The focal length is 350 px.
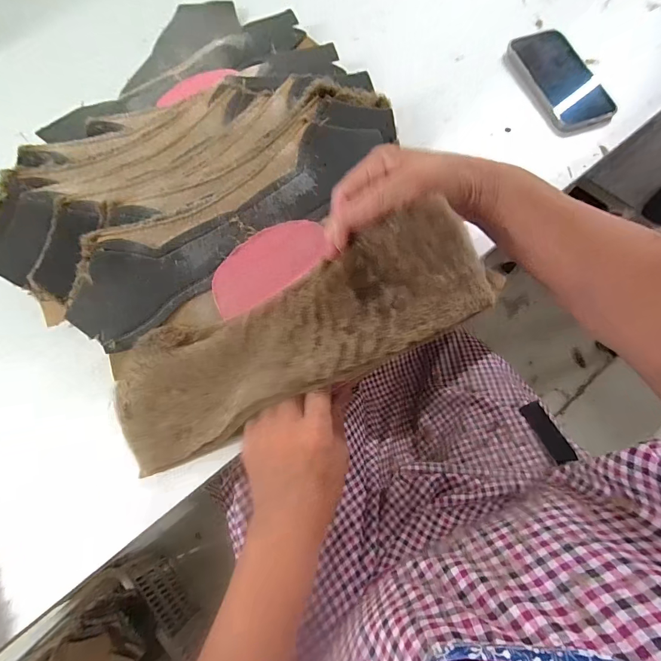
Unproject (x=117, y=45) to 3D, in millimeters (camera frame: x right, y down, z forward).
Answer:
(-364, -487, 605)

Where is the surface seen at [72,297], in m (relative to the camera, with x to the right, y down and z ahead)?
(-0.235, -0.030, 0.322)

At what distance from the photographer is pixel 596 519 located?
23.5 centimetres

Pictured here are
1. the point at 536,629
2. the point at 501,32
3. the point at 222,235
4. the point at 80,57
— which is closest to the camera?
the point at 536,629

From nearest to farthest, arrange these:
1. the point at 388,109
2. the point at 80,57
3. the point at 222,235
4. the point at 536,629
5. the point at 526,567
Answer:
the point at 536,629 → the point at 526,567 → the point at 222,235 → the point at 388,109 → the point at 80,57

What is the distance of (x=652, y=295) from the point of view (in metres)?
0.246

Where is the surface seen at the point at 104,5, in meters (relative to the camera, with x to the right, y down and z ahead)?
(-0.390, -0.562, 0.611)

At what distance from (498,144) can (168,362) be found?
1.470 ft

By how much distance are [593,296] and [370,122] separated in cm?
27.1

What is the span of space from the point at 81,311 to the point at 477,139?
473 millimetres

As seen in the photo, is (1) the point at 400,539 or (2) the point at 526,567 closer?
(2) the point at 526,567

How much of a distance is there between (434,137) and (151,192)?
330mm

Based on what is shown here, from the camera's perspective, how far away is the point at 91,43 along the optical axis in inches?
23.57

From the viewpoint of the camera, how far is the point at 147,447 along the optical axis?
0.316m

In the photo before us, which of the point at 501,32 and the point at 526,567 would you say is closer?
the point at 526,567

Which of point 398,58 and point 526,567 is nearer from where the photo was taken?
point 526,567

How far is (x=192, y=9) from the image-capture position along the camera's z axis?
50.9 centimetres

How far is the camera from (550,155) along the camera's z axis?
422 mm

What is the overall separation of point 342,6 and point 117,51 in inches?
15.37

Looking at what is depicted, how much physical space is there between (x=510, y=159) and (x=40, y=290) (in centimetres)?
52.3

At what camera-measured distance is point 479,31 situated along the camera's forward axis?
488 millimetres

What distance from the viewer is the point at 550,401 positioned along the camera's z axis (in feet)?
3.351

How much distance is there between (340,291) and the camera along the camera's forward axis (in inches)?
11.52
